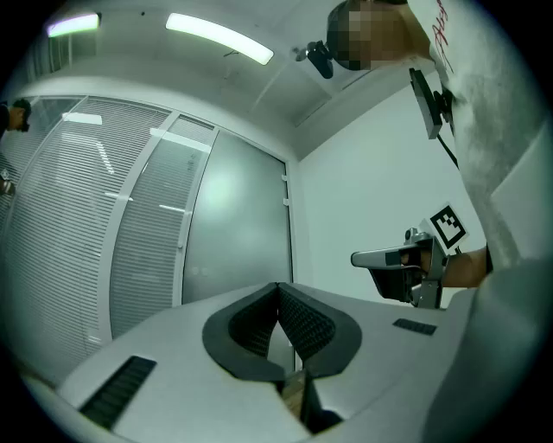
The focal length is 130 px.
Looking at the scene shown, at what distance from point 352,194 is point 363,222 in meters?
0.278

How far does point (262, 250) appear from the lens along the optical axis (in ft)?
3.293

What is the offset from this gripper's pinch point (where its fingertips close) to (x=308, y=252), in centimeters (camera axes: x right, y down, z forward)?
(31.5, 26.9, 115.9)

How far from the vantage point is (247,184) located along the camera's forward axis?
111.0 centimetres

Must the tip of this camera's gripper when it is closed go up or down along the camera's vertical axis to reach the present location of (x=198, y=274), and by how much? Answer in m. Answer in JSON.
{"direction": "down", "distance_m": 0.273}

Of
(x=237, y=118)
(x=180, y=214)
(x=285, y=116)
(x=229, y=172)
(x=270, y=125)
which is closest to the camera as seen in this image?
(x=180, y=214)

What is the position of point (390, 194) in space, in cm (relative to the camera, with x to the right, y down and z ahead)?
(87.1, -19.8, 80.0)

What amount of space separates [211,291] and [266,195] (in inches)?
35.47

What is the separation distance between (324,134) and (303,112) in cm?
89.4

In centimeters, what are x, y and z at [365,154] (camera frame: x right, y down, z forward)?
(83.2, -61.3, 100.5)

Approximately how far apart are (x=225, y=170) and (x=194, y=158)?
0.261 metres

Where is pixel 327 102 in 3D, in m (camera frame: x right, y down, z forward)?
(0.921, -2.083, 1.755)

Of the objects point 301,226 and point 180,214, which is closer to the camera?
point 180,214

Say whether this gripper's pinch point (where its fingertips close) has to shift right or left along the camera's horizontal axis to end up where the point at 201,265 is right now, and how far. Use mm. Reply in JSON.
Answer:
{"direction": "left", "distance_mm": 459}

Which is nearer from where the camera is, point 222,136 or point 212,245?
point 212,245

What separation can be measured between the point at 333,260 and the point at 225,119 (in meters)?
1.809

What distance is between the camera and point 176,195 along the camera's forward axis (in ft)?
2.396

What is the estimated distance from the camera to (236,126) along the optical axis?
123.4cm

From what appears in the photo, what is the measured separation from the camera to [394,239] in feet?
2.394

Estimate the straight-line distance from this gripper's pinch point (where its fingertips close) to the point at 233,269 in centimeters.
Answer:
81.7

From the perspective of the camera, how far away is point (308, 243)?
1320 mm

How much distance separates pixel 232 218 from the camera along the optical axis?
36.85 inches

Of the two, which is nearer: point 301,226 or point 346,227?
point 346,227

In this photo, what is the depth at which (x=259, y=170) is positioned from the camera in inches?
49.33

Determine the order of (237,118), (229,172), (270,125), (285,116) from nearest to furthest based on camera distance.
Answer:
(229,172), (237,118), (270,125), (285,116)

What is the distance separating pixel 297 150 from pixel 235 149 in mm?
1115

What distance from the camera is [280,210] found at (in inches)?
49.64
